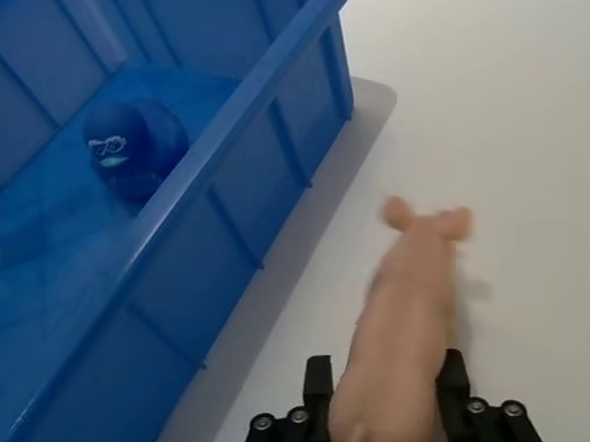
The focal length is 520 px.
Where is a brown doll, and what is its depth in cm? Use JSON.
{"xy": [381, 424], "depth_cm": 14.8}
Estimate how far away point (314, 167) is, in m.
0.248
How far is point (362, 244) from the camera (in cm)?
22.6
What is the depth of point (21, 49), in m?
0.263
